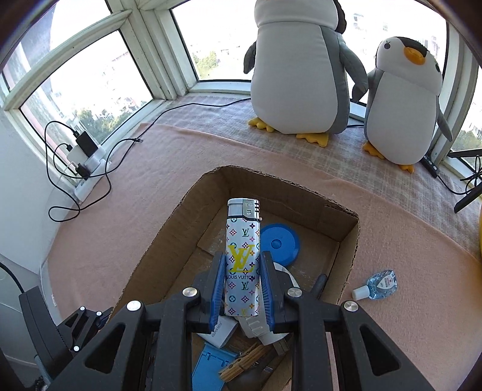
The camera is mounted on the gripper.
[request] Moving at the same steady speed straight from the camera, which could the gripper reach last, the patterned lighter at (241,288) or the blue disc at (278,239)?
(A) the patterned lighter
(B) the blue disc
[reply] (B) the blue disc
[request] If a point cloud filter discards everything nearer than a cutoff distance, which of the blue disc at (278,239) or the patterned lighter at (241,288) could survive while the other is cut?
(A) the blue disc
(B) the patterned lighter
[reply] (A) the blue disc
